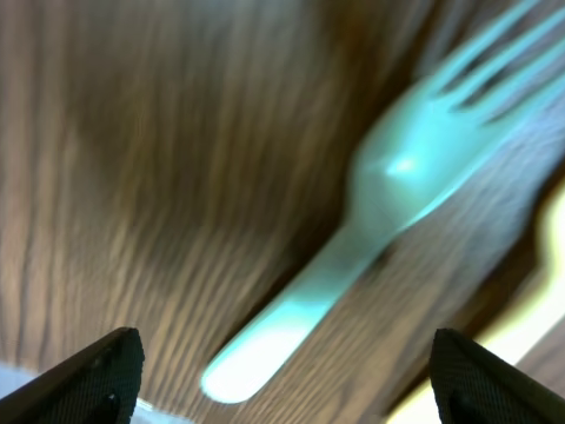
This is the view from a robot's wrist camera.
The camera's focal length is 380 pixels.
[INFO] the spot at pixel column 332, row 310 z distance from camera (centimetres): 12.7
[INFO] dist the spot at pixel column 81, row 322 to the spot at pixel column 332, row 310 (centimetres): 9.4
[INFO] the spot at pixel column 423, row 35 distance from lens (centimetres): 7.8
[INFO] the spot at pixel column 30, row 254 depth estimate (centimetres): 12.5
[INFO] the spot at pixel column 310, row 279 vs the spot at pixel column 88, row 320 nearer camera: spot at pixel column 310, row 279
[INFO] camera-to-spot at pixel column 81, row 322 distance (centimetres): 14.3
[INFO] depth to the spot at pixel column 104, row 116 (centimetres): 9.4
